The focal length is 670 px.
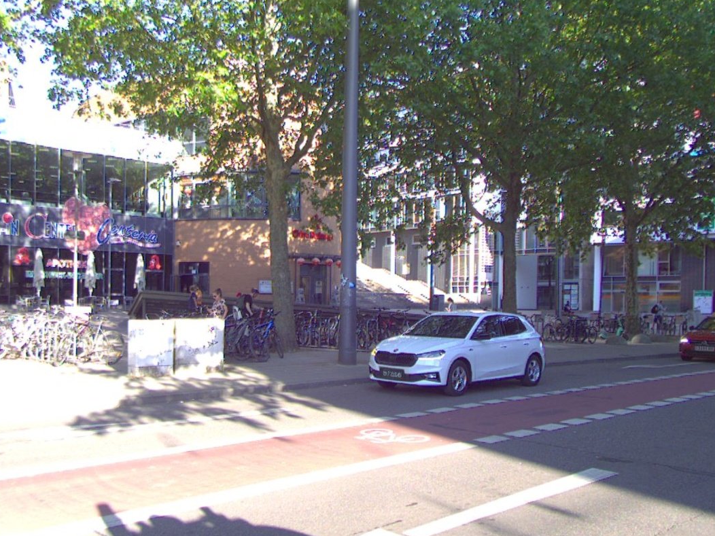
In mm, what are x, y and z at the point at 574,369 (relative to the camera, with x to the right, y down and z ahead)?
(5075, 2350, 16771)

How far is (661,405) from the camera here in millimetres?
10805

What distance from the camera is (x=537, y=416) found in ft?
31.5

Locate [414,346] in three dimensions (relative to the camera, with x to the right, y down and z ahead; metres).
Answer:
(0.96, 1.32, 12.00)

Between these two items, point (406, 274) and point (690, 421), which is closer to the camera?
point (690, 421)

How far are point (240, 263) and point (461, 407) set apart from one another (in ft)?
118

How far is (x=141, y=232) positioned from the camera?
44.0 meters

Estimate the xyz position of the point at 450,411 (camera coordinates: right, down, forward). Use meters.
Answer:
(1.31, 1.98, 9.82)

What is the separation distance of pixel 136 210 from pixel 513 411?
38542 mm

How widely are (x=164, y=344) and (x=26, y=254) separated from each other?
101 feet

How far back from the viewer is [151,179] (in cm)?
2074

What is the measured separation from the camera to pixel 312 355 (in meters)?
16.8

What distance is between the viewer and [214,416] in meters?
8.79

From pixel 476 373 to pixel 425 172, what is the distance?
19804 millimetres

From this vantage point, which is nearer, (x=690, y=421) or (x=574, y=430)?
(x=574, y=430)

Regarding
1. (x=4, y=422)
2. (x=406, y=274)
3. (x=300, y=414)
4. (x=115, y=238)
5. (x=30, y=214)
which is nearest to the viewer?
(x=4, y=422)

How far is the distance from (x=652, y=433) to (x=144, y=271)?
131 ft

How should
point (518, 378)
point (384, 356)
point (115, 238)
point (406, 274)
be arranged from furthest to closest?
point (406, 274), point (115, 238), point (518, 378), point (384, 356)

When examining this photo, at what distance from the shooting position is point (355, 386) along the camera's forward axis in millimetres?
12437

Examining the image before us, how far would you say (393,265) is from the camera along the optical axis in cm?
8096

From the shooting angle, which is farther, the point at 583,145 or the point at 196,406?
the point at 583,145

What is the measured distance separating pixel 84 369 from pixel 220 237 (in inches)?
1292

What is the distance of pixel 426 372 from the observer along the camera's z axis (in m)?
11.8
